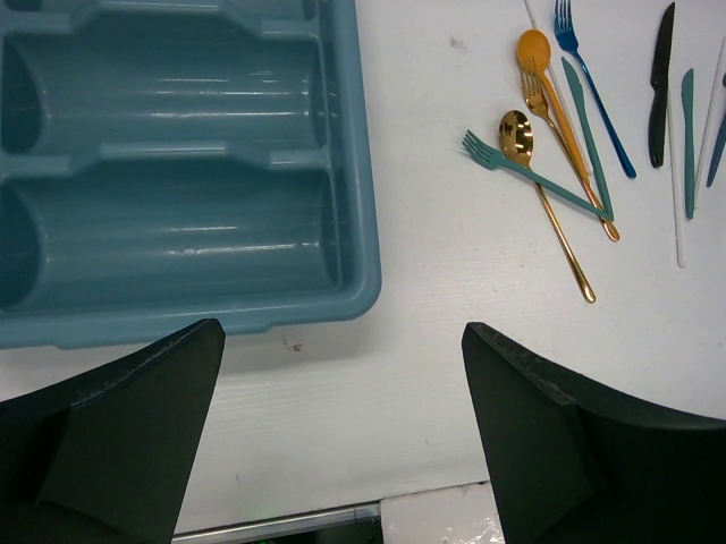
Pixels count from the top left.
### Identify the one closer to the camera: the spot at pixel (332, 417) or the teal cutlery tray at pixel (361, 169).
teal cutlery tray at pixel (361, 169)

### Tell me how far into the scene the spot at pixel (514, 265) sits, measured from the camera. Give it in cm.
43.4

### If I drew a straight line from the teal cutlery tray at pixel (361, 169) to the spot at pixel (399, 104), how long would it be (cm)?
15.2

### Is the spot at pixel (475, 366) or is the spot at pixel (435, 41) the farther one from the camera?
spot at pixel (435, 41)

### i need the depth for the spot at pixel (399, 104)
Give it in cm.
44.1

